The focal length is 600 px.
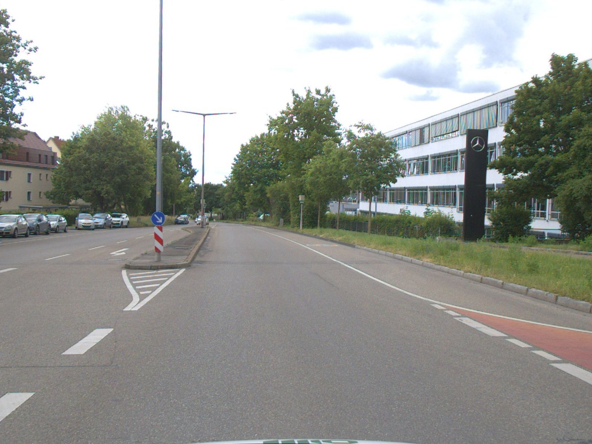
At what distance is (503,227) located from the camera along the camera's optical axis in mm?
36198

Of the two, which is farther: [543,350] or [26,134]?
[26,134]

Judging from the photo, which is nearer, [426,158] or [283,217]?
[283,217]

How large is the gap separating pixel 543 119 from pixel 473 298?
2704 centimetres

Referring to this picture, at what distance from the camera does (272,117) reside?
58.5 m

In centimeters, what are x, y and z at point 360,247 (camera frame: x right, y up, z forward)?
(288, -108, 2672)

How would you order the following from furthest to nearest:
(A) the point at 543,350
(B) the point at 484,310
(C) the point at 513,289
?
(C) the point at 513,289, (B) the point at 484,310, (A) the point at 543,350

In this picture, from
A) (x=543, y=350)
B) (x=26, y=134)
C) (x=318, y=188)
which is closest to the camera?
(x=543, y=350)

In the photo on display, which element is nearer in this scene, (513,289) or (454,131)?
(513,289)

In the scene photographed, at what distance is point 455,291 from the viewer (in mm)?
12581

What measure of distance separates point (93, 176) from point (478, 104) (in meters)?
44.4

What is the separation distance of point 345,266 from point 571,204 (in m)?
15.5

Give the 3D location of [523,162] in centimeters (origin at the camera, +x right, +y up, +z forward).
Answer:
(1193, 296, 3166)

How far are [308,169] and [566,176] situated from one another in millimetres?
23825

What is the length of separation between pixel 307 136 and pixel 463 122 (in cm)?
1834

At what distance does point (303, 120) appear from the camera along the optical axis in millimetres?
54445

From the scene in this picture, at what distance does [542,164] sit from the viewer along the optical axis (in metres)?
30.6

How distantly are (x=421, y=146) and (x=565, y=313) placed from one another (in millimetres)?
68571

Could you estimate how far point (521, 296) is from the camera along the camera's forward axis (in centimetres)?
1214

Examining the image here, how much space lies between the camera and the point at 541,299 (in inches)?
455

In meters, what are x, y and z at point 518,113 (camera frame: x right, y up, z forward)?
(12.11, 5.61, 32.84)

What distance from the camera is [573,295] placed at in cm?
1084

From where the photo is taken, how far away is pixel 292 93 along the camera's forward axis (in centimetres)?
5587
